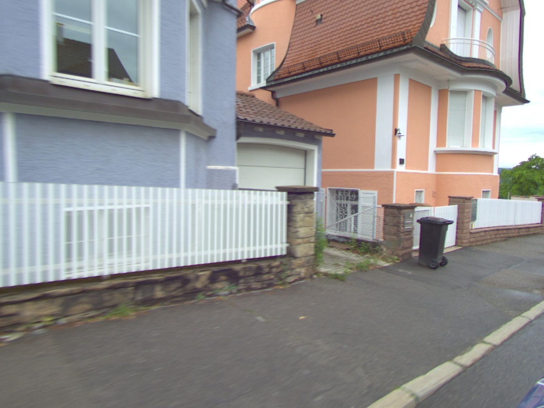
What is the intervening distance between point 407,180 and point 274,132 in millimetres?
5379

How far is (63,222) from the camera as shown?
11.6ft

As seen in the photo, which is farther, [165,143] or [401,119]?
[401,119]

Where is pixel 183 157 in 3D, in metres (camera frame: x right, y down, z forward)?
(-1.23, -0.62, 5.13)

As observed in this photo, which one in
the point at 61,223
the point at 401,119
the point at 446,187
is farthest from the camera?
the point at 446,187

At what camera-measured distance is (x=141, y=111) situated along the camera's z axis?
4.48 meters

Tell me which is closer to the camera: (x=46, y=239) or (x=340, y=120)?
(x=46, y=239)

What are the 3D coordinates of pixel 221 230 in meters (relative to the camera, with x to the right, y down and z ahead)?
(-0.64, 0.33, 4.72)

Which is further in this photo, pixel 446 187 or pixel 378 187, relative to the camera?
pixel 446 187

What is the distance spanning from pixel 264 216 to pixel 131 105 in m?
2.24

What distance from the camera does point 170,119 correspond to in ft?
15.6

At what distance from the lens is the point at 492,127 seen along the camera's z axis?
13895 mm

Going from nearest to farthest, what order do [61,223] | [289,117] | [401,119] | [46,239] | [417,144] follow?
[46,239]
[61,223]
[289,117]
[401,119]
[417,144]

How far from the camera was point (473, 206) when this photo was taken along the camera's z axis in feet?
32.3

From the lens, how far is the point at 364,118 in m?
11.8

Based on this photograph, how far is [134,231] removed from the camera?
4.05m

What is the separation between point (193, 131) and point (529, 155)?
73.6 metres

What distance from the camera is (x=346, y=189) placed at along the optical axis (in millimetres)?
13832

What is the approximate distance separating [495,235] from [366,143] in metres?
4.45

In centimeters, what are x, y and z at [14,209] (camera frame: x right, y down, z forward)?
(-227, 5, 315)

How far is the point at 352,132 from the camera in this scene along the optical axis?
12.1 m

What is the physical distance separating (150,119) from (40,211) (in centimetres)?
170

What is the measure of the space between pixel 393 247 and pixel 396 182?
3.90 metres
